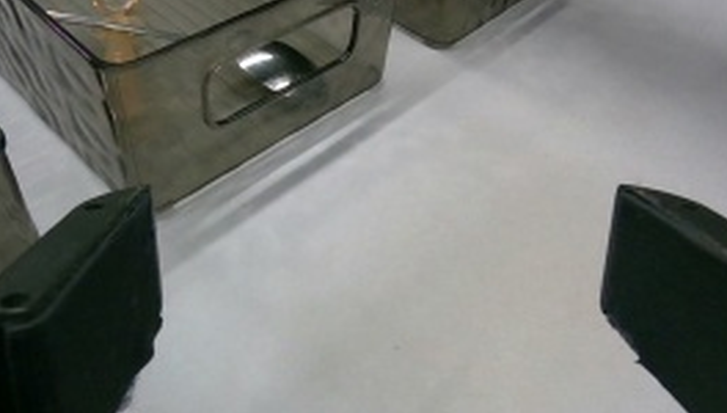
Which is more close to camera, pixel (499, 232) or pixel (452, 353)?
pixel (452, 353)
Is pixel (111, 53) nearer to the camera than pixel (276, 411), or the other way round?
pixel (276, 411)
How far does pixel (28, 67) lie from the point of view of this shot?
about 244mm
Range to pixel (359, 42)?
about 276mm
From this vantage point, how far off is pixel (232, 293)?
about 223mm
What is the distance between pixel (111, 53) and pixel (232, 293), measured point to point?
about 155mm
